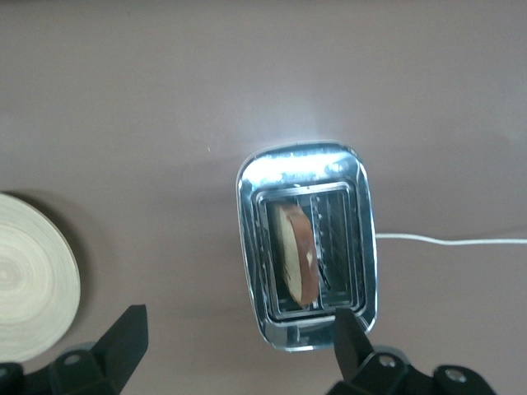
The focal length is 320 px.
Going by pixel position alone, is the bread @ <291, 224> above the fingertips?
Yes.
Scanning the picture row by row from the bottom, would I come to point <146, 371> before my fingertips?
Yes.
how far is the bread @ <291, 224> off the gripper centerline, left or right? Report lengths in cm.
Best guess: 3.9 centimetres right.
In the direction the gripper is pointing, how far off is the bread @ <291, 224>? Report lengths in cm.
Approx. 16.3 centimetres.
